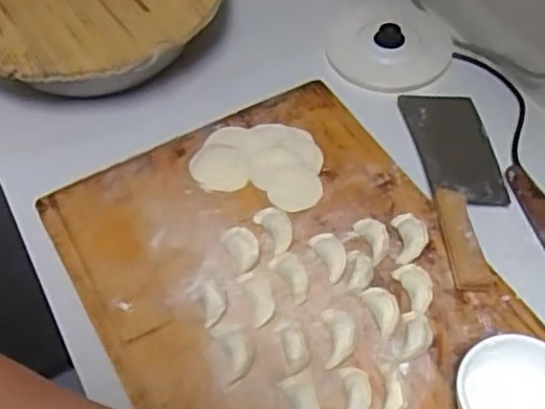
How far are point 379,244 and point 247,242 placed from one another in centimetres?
12.6

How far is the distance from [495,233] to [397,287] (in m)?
0.136

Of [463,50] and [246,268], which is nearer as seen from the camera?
[246,268]

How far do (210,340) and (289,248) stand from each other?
12.2cm

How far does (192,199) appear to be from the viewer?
0.723m

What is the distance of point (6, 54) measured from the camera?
29.09 inches

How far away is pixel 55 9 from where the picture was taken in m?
0.800

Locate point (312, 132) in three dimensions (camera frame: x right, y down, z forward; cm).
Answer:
(4.5, -8.0, 78.2)

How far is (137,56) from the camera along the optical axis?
0.743 meters

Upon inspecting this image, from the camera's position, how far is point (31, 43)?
0.760 metres

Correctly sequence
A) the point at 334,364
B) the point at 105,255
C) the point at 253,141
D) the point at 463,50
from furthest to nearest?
the point at 463,50, the point at 253,141, the point at 105,255, the point at 334,364

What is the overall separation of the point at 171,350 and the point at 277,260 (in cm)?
13.0

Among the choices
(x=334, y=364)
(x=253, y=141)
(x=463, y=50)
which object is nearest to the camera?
(x=334, y=364)

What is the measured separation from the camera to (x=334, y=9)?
1065mm

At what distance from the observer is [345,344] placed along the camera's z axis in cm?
60.8

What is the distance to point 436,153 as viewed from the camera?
0.753m

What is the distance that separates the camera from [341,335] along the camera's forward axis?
0.608 meters

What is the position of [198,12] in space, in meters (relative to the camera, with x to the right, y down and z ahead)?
(-0.082, -0.214, 0.776)

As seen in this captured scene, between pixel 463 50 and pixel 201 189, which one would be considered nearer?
pixel 201 189

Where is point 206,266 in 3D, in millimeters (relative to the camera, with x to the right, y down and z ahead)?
(-64, 61, 677)

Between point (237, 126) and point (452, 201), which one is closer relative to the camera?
point (452, 201)

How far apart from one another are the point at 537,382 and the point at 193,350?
0.940 ft

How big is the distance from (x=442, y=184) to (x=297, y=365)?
254 millimetres
